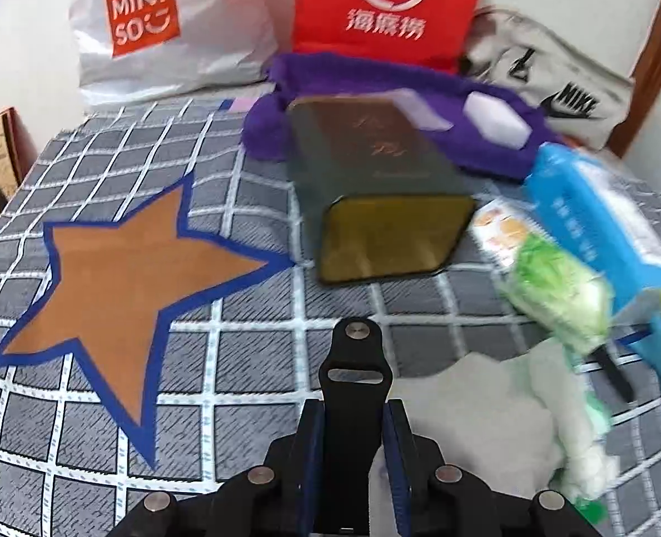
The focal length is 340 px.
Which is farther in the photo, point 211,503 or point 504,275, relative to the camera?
point 504,275

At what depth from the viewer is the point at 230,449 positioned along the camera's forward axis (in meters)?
0.125

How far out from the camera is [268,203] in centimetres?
22.0

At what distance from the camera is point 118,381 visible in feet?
0.448

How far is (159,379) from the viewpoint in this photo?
14.0cm

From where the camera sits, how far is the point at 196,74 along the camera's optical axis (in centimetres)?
32.5

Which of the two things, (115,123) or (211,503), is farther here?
(115,123)

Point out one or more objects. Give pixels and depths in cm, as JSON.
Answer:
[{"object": "black strap", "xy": [355, 382], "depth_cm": 11.0}, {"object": "dark square bin", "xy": [380, 204], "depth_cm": 14.7}, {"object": "bed", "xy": [80, 438], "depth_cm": 11.5}]

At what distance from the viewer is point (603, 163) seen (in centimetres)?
42.6

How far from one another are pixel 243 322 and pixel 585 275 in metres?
0.211

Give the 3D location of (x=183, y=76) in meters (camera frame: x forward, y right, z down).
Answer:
(0.323, -0.168, -0.226)

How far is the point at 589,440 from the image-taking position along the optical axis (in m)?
0.112

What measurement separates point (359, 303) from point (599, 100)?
568 millimetres

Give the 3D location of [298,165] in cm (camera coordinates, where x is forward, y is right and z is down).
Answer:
(20.0, -2.0, -6.2)

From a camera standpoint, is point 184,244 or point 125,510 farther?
point 184,244

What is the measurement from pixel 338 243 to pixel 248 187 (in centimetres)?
10.0

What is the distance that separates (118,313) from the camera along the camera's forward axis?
0.525ft

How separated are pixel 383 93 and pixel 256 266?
28.2cm
